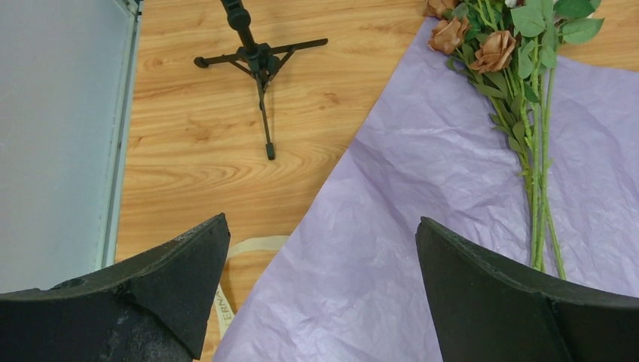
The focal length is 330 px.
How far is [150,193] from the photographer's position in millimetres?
423

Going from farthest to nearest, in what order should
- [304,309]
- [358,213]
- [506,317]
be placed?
[358,213] > [304,309] > [506,317]

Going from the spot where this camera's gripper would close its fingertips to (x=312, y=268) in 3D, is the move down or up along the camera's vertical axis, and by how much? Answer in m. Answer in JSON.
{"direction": "down", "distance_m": 0.066}

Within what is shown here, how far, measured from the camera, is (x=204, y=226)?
0.401ft

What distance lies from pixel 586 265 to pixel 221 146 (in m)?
0.45

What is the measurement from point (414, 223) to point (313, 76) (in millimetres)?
243

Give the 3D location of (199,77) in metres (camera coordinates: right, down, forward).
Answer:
(-0.181, -0.154, 0.466)

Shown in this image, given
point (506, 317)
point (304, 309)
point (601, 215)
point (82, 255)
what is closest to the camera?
point (506, 317)

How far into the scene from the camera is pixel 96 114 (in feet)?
1.53

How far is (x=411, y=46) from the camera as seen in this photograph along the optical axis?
0.45 meters

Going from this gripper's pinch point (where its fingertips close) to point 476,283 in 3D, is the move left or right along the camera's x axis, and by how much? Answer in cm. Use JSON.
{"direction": "right", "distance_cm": 4.4}

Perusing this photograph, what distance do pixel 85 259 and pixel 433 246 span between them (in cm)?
48.3

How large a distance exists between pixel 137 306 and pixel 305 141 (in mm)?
361

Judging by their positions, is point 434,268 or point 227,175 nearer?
point 434,268

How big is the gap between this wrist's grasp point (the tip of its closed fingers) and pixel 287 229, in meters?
0.25

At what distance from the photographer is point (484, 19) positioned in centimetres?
40.2

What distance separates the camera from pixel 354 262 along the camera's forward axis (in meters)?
0.33

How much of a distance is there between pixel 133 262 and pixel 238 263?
1.023ft

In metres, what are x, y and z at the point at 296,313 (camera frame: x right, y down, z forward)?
(-0.027, 0.121, 0.306)

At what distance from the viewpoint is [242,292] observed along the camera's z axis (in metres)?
0.38

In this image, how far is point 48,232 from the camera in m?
0.38

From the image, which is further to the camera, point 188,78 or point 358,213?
point 188,78

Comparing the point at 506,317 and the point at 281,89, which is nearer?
the point at 506,317

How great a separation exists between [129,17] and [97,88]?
157 mm

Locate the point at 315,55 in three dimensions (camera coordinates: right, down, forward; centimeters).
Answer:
(-1.4, -18.3, 46.2)

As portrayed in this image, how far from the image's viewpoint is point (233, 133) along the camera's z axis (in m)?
0.44

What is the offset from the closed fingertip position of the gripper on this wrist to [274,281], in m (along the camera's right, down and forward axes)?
(-0.047, 0.076, 0.163)
